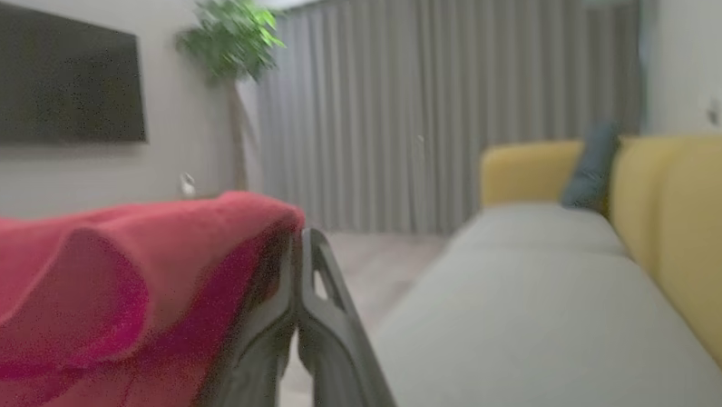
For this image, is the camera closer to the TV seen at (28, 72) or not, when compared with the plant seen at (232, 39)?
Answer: Yes.
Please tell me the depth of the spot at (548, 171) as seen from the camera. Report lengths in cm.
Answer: 256.8 cm.
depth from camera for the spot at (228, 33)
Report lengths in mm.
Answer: 3355 mm.
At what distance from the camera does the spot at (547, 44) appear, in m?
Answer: 3.442 m.
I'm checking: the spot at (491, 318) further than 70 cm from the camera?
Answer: Yes.
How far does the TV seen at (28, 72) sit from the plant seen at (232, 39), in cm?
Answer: 155.6 cm.
